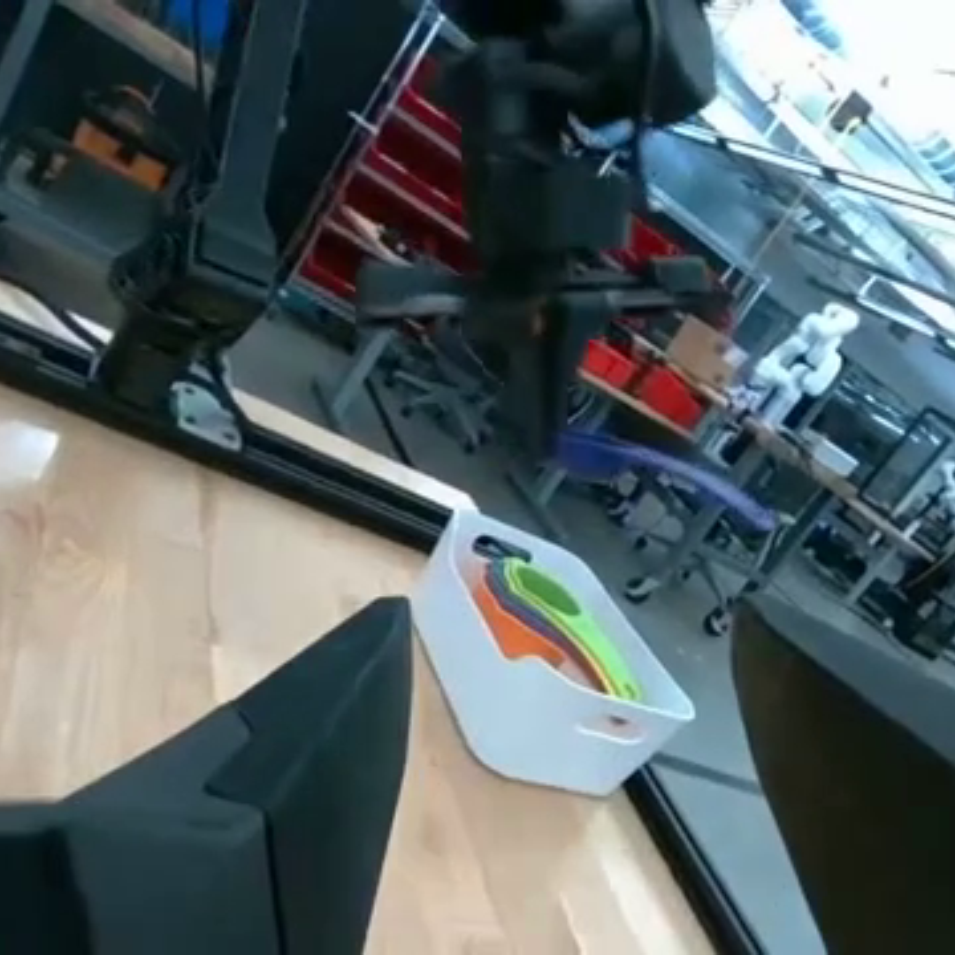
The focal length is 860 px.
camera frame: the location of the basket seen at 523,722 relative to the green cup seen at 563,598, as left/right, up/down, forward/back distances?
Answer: left 0.032m; down 0.057m; back 0.107m
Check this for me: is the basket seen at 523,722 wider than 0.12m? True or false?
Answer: true
